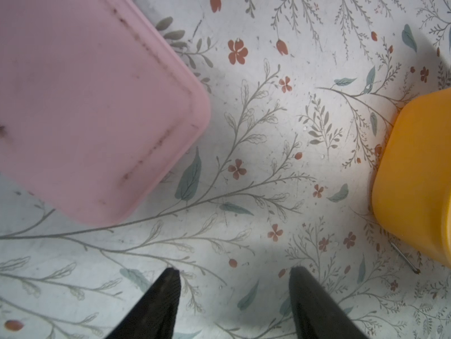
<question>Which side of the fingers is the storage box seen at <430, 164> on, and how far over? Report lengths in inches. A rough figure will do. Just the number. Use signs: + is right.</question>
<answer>6</answer>
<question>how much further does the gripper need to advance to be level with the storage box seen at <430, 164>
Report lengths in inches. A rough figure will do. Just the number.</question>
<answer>3</answer>
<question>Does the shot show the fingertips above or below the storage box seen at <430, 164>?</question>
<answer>below</answer>
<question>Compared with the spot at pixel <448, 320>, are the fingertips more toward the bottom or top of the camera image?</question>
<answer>top</answer>
